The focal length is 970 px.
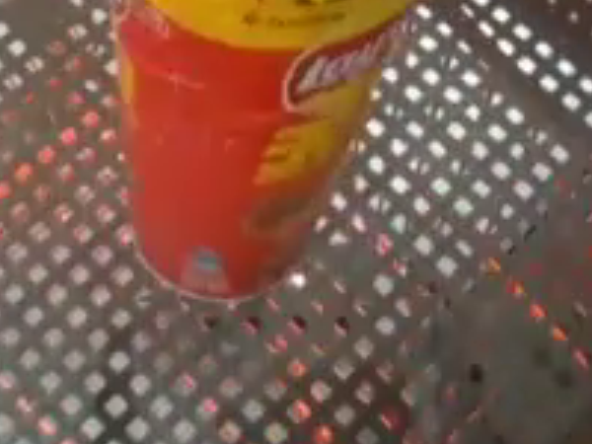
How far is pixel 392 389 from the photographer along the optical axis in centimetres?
34.6

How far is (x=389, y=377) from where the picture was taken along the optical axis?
34.6 centimetres

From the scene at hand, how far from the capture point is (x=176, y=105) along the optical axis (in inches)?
8.33

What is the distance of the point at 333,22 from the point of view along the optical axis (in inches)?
6.94

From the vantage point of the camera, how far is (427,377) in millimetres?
347

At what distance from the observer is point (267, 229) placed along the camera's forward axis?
10.93 inches

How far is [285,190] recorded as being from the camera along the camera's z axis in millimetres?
252

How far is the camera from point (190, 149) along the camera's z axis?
0.23m

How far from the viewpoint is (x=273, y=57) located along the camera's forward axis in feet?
0.60
